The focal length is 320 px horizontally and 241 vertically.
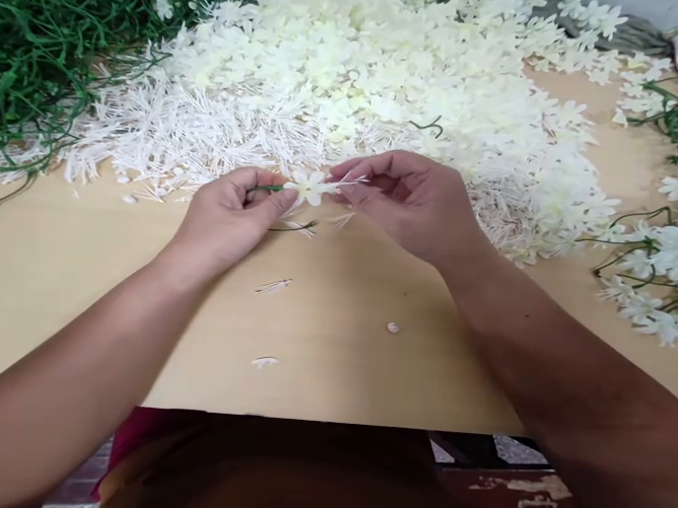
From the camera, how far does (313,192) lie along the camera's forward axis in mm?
226

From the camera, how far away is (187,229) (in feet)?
0.609

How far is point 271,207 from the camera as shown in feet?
0.665

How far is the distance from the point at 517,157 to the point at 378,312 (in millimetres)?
242

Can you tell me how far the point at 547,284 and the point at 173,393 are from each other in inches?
12.84

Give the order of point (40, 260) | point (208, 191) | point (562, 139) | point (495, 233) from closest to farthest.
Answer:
point (208, 191) < point (40, 260) < point (495, 233) < point (562, 139)

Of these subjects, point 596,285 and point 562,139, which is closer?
point 596,285

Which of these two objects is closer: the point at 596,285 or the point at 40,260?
the point at 40,260

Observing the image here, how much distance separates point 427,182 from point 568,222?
0.713ft

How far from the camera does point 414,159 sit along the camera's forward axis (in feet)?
0.657

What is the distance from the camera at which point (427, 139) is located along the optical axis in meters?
0.291

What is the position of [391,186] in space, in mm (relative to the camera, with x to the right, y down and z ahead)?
(37, -68, 243)

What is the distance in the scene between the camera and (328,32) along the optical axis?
0.913 ft

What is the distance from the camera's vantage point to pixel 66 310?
211 millimetres

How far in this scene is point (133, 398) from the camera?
0.626 ft

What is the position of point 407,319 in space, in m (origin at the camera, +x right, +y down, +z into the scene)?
(0.051, 0.067, 0.265)

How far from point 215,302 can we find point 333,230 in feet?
0.404

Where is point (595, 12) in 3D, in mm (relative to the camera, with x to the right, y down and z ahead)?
(298, -380, 401)

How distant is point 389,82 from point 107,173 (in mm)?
286

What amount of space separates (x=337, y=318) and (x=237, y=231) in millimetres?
123

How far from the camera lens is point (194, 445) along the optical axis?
0.302 metres

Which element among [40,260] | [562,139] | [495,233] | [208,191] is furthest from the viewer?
[562,139]
